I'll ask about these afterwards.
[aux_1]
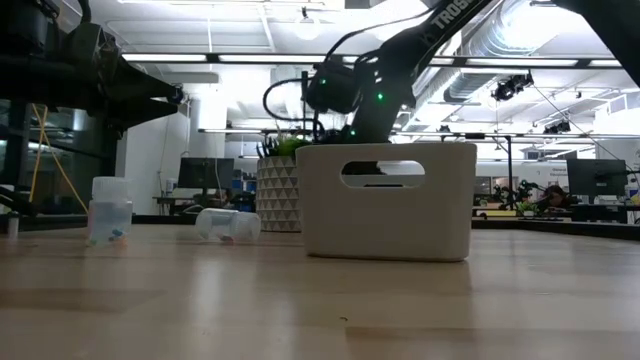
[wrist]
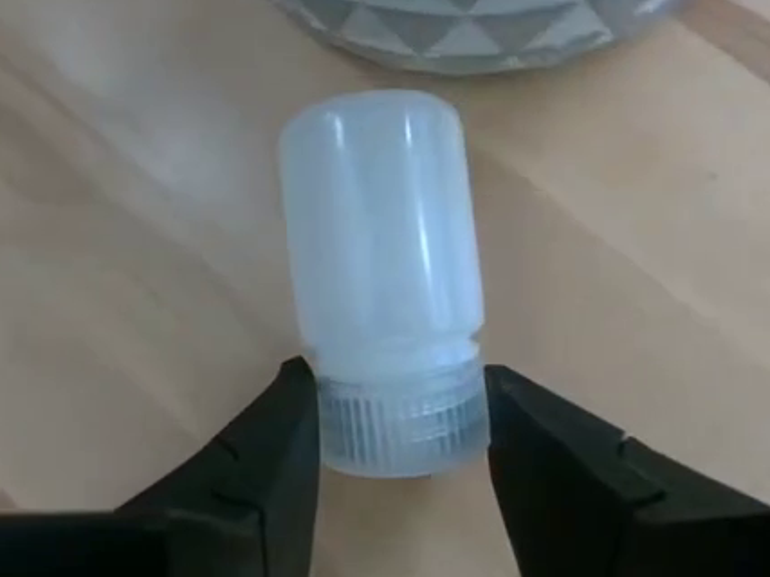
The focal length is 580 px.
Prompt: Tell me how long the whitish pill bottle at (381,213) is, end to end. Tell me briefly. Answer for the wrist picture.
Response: Roughly 65 millimetres at its longest.

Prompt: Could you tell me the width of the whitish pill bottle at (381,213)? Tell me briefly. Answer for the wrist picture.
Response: Around 33 millimetres across.

